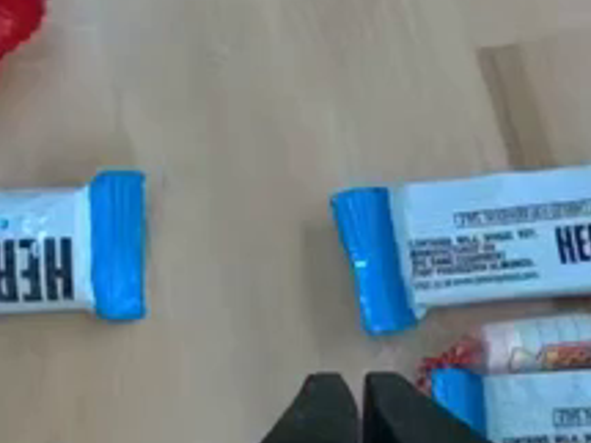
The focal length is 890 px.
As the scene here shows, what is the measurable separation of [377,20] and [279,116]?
36 millimetres

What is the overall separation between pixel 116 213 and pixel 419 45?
0.085 m

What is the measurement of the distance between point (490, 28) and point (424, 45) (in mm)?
17

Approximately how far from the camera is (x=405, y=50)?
224 mm

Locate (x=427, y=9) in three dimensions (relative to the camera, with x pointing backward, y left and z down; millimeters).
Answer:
(-228, -33, -53)

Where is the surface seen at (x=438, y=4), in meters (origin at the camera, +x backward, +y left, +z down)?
(-0.228, -0.036, -0.054)

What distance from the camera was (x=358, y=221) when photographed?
204 mm

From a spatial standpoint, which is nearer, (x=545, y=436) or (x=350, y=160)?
(x=545, y=436)

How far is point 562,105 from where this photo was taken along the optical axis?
0.220 metres

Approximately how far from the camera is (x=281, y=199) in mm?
212

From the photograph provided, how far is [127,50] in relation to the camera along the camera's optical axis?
8.82 inches

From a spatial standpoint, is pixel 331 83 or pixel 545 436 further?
pixel 331 83

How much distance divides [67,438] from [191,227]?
55 millimetres

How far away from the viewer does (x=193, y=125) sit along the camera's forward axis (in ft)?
0.716

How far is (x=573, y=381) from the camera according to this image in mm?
188

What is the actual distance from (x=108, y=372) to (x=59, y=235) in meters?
0.033

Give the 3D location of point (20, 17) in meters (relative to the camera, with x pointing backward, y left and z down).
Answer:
(-0.215, 0.065, -0.048)

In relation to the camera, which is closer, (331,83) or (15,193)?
(15,193)

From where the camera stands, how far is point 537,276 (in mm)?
197

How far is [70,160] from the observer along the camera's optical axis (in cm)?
21.5

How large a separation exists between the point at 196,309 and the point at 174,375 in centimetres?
1.6
